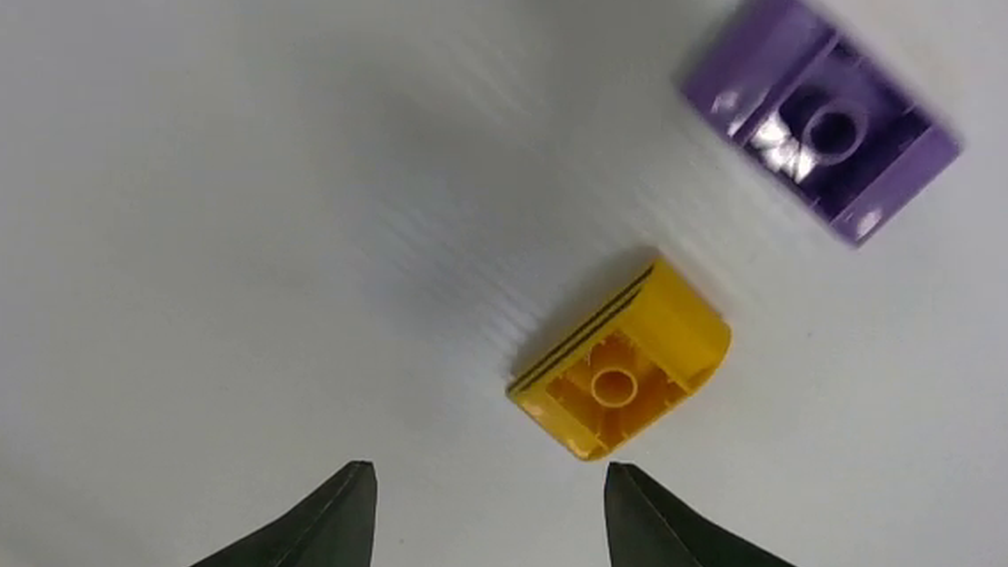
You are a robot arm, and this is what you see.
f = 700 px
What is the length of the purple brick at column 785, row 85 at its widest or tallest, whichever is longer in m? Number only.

0.059

